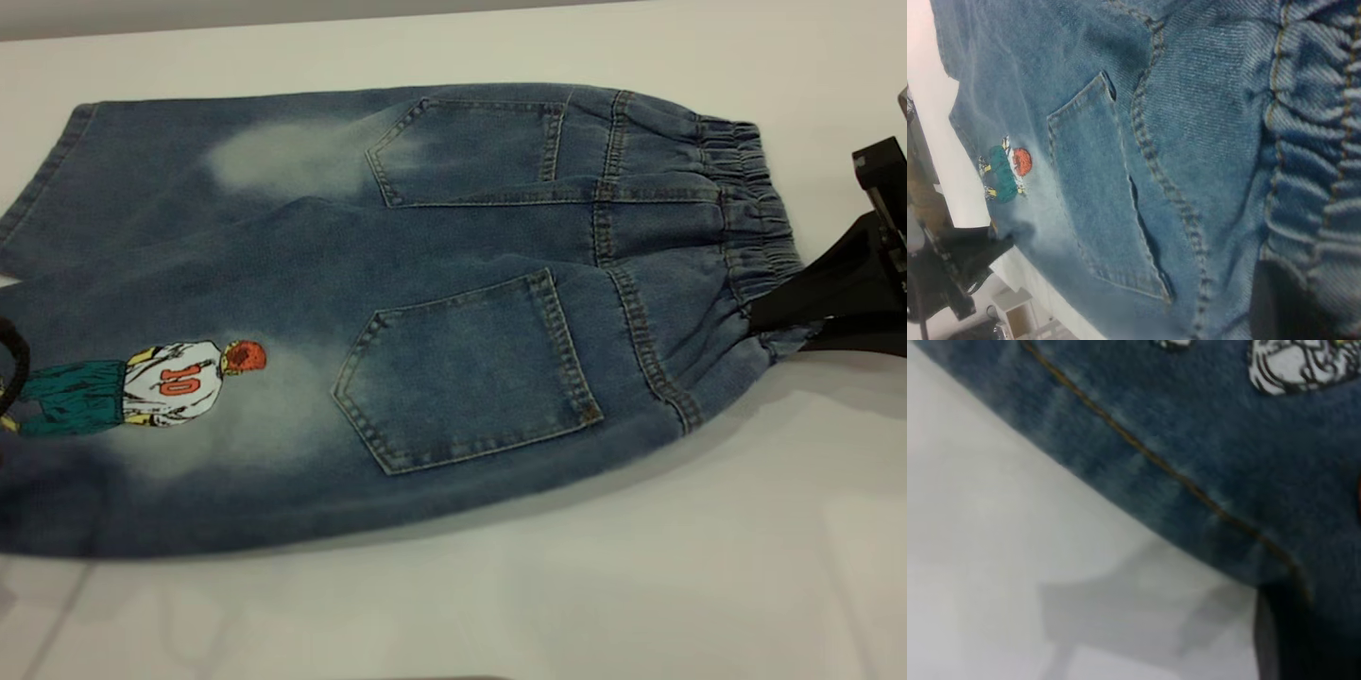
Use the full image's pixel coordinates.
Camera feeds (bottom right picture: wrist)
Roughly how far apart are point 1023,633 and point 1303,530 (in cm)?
9.7

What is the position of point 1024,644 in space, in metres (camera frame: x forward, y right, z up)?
(0.152, -0.039, -0.045)

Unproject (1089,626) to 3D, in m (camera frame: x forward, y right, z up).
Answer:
(0.145, -0.016, -0.037)

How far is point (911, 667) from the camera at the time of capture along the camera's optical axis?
0.163m

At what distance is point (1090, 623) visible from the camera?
0.474 feet

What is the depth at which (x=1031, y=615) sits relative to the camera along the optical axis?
148 millimetres

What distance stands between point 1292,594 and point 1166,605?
39mm

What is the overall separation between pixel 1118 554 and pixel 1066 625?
32 millimetres

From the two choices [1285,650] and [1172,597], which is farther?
[1172,597]

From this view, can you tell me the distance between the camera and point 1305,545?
0.411ft

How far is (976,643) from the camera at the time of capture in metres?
0.155

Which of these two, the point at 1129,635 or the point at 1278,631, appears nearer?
the point at 1278,631

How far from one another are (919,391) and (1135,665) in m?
0.110

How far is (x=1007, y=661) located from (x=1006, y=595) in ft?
0.085

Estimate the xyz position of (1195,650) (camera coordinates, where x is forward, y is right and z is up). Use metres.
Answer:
(0.140, 0.018, -0.044)

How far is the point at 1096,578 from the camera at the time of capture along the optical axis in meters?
0.139

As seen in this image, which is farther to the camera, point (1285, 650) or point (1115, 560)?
point (1115, 560)

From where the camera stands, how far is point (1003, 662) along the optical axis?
0.155 meters

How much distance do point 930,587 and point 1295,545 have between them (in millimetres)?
121

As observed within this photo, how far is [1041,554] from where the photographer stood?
140 millimetres

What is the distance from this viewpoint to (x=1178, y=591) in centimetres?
13.6
